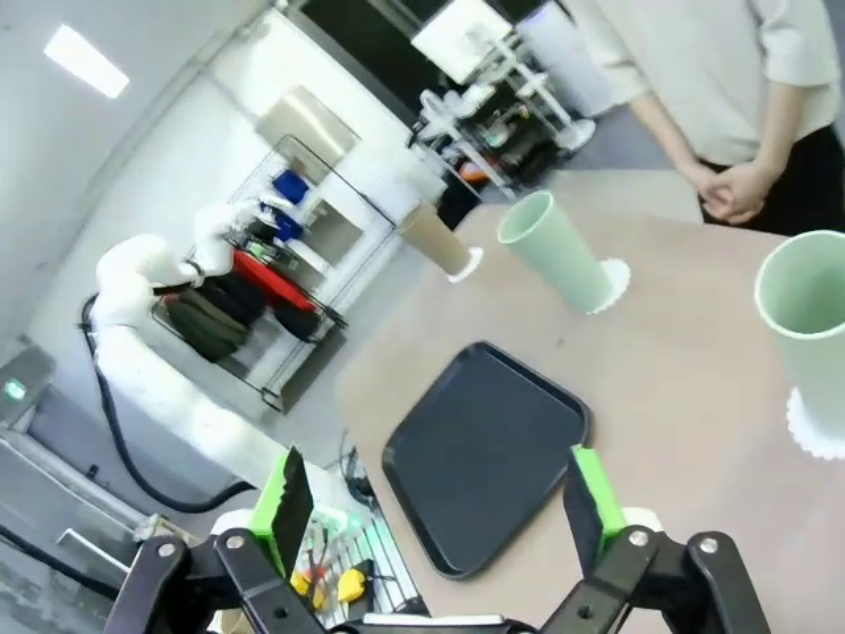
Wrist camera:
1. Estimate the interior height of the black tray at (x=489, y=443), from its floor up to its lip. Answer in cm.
1.3
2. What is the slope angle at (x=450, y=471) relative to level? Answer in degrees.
1
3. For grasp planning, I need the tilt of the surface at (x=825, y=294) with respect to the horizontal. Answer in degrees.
84
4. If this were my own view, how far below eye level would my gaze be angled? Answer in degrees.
24
